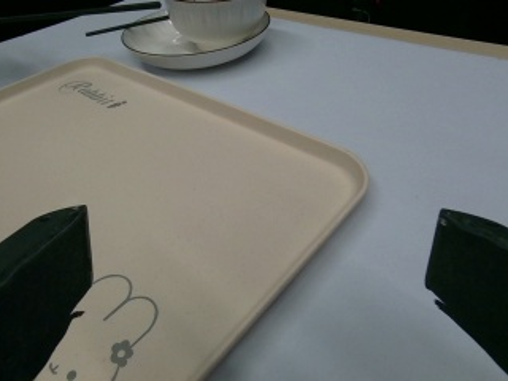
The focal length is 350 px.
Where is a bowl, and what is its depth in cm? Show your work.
Pixel: (215, 23)
Endpoints: (173, 24), (257, 24)
Size in pixels = 257 - 173 = 84 px
Actual size ≈ 9.5 cm
Distance from the camera = focal length * actual size / size in pixels = 350 * 9.5 / 84 = 39.6 cm
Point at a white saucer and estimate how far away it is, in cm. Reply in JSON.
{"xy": [153, 40], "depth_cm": 43.1}
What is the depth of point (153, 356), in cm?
16.6
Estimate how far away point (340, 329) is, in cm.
16.6
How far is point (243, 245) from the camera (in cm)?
20.6
